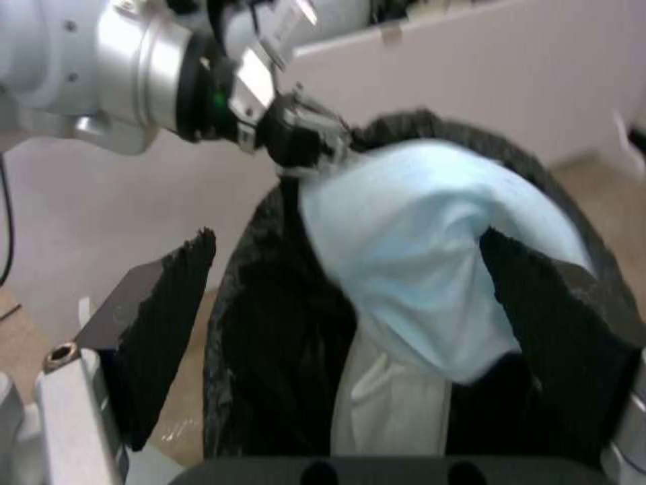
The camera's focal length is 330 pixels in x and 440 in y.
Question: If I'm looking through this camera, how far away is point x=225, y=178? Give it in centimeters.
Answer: Approx. 76.0 cm.

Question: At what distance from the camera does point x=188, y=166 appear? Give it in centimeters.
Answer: Approx. 72.3 cm.

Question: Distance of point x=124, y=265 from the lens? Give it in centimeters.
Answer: Approx. 77.8 cm.

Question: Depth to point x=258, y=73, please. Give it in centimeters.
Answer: Approx. 27.5 cm.

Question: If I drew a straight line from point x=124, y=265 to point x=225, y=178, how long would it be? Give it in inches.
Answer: Approx. 11.4 in.

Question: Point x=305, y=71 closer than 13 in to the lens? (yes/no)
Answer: No.

